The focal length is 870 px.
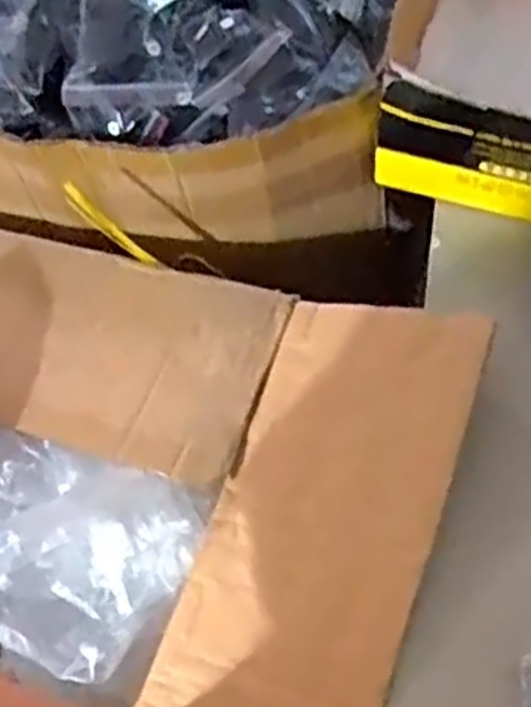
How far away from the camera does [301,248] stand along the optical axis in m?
0.789

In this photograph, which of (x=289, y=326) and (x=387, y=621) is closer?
(x=387, y=621)

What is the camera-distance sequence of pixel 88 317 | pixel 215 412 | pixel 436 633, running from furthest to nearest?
pixel 88 317 → pixel 215 412 → pixel 436 633

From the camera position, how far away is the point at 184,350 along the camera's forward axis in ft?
2.158

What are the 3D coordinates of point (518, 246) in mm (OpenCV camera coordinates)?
(186, -78, 638)

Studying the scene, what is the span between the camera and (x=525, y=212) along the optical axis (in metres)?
0.652

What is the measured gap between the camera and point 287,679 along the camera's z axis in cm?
51.4

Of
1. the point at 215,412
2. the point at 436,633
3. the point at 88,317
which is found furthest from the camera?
the point at 88,317

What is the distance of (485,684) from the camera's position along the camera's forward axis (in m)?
0.479

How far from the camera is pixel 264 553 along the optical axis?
0.572 m

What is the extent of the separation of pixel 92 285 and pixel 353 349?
237 mm

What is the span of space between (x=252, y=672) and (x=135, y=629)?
12.8cm

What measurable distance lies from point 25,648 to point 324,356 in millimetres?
306

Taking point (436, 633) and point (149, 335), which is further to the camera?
point (149, 335)

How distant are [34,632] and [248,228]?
37.0 centimetres

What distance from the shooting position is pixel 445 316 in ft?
1.907

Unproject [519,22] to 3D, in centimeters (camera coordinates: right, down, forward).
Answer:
(21.4, -27.7, 74.1)

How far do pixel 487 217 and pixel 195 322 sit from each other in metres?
0.239

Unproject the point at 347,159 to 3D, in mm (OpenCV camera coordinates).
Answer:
(66, -154, 700)

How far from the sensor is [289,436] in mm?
609

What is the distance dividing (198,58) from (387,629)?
0.447 metres

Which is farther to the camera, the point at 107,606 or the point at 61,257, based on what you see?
the point at 61,257

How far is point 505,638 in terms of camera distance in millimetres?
488
